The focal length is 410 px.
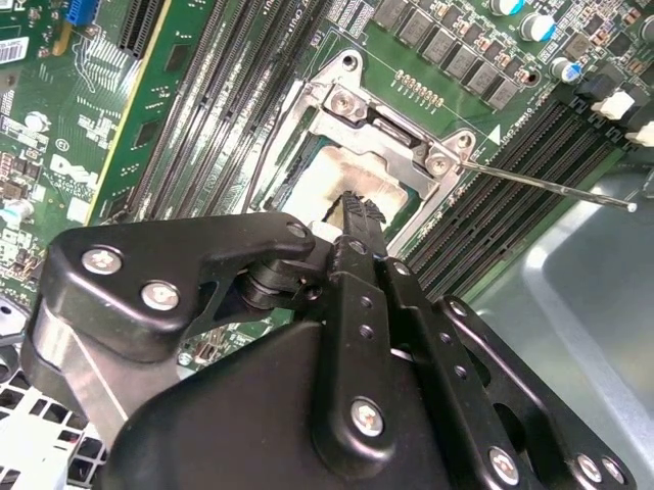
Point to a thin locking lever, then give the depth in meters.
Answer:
[552, 187], 0.170 meters

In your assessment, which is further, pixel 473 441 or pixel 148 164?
pixel 148 164

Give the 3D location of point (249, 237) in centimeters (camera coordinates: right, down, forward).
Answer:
(-1.8, -0.1, 9.9)

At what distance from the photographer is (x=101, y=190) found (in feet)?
0.46

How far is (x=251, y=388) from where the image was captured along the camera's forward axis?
6.5 cm

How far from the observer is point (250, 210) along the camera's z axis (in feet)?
0.58

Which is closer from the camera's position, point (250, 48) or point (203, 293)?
point (203, 293)

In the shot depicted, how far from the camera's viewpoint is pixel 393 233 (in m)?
0.18

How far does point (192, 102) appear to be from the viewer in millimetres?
153

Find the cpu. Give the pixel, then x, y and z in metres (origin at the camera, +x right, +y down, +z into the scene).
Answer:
[329,176], at (0.002, -0.027, 0.164)

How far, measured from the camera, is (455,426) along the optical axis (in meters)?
0.07

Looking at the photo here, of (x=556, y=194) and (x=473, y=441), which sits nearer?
(x=473, y=441)

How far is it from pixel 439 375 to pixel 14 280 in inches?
8.50

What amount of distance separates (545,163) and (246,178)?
12.5cm

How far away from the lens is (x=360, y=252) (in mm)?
129

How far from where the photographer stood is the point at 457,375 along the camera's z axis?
8.3 centimetres

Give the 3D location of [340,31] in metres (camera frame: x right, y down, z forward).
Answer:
(0.006, -0.075, 0.142)

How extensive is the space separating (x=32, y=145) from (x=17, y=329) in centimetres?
10.7
